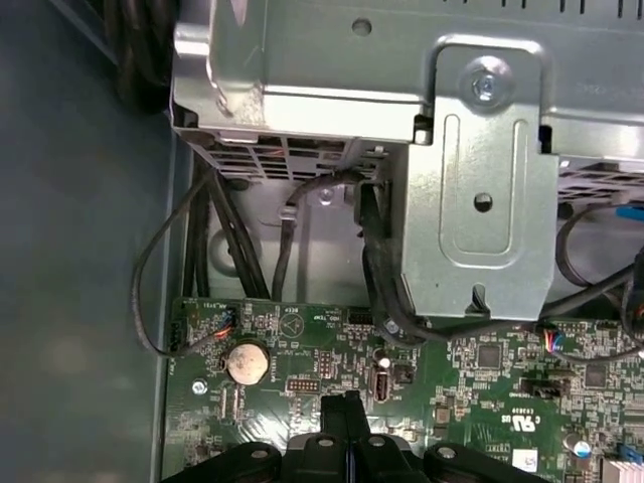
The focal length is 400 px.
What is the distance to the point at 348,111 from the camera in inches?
4.85

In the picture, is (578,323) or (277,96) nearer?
(277,96)

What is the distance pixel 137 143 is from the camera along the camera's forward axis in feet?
0.50

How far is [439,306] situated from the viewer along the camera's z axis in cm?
12.2

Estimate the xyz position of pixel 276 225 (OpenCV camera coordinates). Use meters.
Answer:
(-0.024, -0.011, 0.219)

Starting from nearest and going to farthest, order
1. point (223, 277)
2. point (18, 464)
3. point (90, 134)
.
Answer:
point (18, 464)
point (90, 134)
point (223, 277)

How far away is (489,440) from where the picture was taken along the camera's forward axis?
0.20 meters

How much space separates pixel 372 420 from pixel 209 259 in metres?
0.12

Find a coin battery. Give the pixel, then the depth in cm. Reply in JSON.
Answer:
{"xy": [248, 361], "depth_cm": 19.4}

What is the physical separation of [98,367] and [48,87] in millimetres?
89

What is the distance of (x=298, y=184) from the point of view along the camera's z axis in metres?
0.21

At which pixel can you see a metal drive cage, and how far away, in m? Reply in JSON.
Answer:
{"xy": [484, 200], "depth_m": 0.123}

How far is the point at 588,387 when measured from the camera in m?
0.21

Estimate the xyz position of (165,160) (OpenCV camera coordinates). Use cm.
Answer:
(-7.1, -3.9, 18.4)

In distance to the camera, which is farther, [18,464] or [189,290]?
[189,290]

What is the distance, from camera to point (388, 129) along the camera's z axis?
0.12 m

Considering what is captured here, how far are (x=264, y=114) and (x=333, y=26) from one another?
1.35 inches

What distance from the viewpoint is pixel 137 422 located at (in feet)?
0.56

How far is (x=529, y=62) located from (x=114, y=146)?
0.452ft
